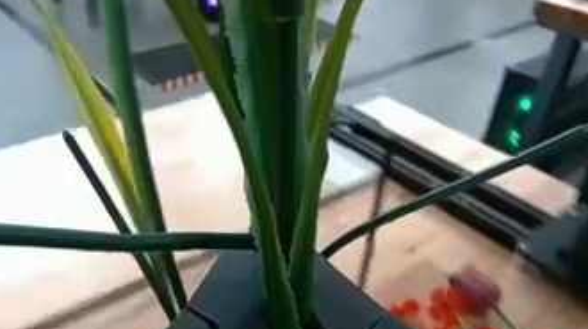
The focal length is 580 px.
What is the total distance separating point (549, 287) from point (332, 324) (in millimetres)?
609

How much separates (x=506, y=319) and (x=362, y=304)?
537 mm

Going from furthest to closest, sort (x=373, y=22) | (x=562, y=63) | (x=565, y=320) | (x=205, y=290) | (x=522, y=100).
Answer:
(x=373, y=22), (x=522, y=100), (x=562, y=63), (x=565, y=320), (x=205, y=290)

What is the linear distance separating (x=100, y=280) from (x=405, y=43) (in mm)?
3394

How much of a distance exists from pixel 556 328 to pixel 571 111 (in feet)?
4.449

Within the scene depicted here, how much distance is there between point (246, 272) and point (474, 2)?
461.5 centimetres

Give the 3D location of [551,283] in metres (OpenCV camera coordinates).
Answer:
(0.258, 0.122, 0.620)

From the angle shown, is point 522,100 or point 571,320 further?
point 522,100

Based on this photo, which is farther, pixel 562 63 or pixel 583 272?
pixel 562 63

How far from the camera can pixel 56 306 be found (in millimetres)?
322

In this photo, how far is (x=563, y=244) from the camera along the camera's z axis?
0.635 meters

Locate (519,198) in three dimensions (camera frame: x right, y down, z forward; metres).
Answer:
(0.264, 0.040, 0.721)

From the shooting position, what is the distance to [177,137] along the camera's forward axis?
52.2cm

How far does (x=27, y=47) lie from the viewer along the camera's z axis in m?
3.031

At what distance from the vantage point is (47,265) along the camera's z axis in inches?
13.74

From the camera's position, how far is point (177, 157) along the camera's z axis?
497 millimetres

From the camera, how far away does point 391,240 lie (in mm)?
651

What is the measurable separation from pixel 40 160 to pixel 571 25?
4.629 feet

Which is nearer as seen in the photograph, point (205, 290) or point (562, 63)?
point (205, 290)

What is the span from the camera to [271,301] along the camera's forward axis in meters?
0.078

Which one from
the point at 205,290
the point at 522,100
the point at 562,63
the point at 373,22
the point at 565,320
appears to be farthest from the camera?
the point at 373,22

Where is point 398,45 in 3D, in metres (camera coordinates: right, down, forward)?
(0.599, -0.706, 3.515)

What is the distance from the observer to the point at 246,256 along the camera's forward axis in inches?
3.71
